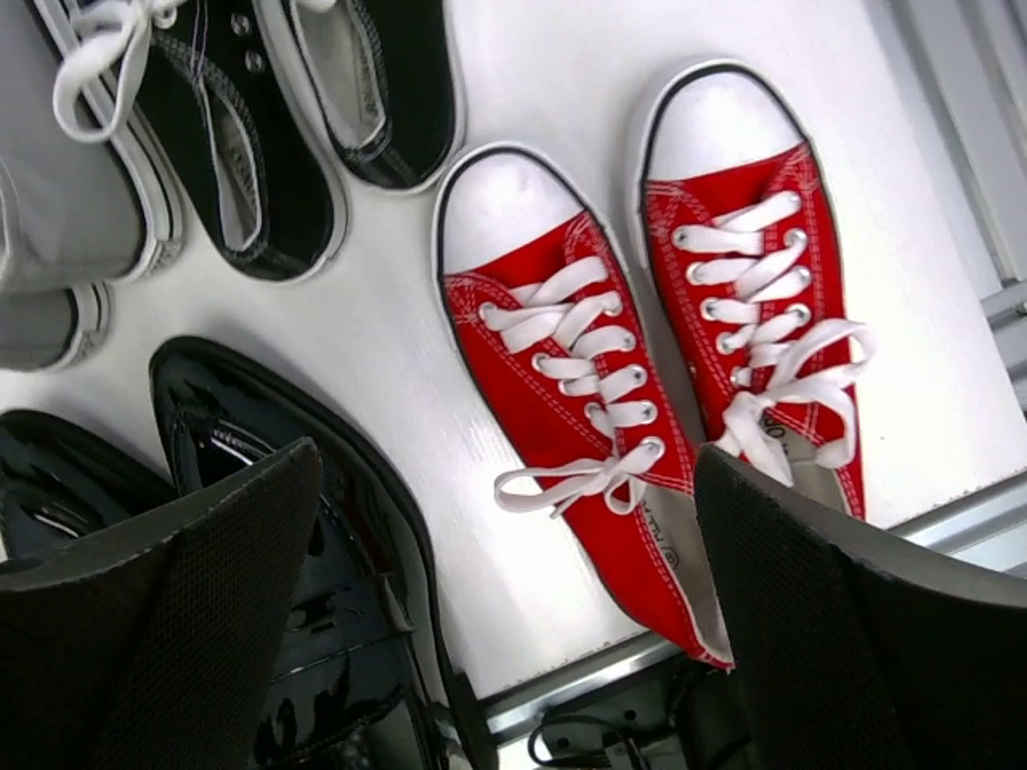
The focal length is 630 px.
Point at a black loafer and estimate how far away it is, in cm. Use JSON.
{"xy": [347, 688], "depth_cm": 25.8}
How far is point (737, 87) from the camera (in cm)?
25.5
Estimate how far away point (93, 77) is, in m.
0.233
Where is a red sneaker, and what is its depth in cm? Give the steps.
Pixel: (533, 284)
Endpoints: (505, 144), (632, 617)
Span in the image = sqrt((632 - 505)^2 + (617 - 144)^2) = 490 px
Physical span: about 22.0 cm
Depth = focal length * physical span / span in the image = 630 * 22.0 / 490 = 28.3 cm
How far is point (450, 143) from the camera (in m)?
0.280
